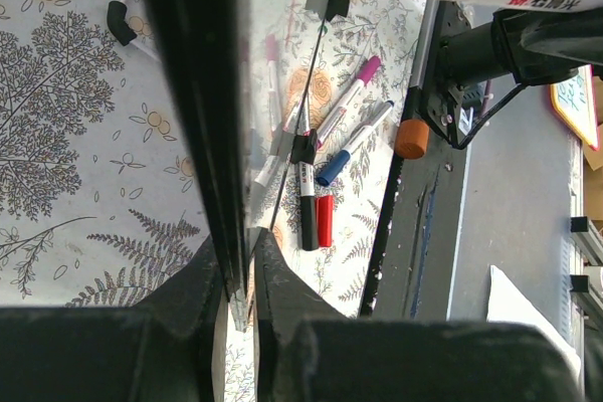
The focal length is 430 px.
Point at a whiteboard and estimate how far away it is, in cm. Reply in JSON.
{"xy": [572, 92], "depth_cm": 84.0}
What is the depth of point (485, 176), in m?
0.559
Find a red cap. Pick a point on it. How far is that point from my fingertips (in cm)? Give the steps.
Where the fingertips would meet: at (238, 235), depth ≈ 14.9 cm
Red cap: at (323, 201), depth ≈ 34.4 cm
Forward = object depth - fingertip depth = 34.4 - 14.9 = 19.5 cm
Right of the fingertips ≈ 6.5 cm
Down from the fingertips ≈ -0.2 cm
Total distance = sqrt(forward^2 + right^2 + down^2) = sqrt(19.5^2 + 6.5^2 + (-0.2)^2) = 20.6 cm
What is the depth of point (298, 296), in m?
0.085
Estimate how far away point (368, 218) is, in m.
0.391
